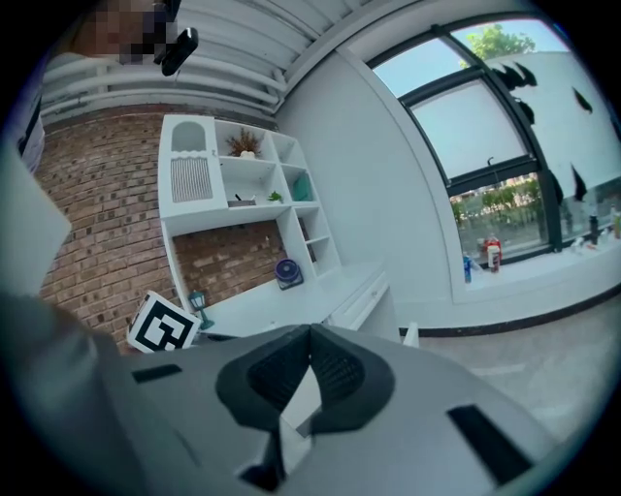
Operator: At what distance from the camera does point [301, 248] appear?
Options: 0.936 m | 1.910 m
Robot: 0.936 m
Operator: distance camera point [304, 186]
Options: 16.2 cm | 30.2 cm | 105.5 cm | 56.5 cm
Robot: 105.5 cm
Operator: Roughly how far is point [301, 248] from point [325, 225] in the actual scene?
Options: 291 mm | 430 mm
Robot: 291 mm
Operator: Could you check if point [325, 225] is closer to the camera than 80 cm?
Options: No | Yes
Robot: No
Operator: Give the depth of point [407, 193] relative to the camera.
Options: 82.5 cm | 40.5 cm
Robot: 82.5 cm
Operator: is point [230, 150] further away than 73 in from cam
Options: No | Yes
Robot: No
